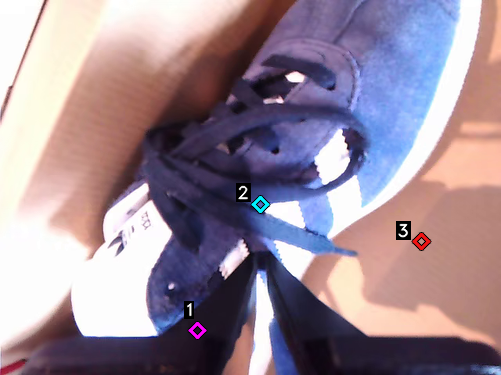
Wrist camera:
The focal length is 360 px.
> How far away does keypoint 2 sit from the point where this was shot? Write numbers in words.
thirteen centimetres
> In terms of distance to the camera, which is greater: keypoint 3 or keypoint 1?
keypoint 3
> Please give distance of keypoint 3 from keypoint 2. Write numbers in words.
ten centimetres
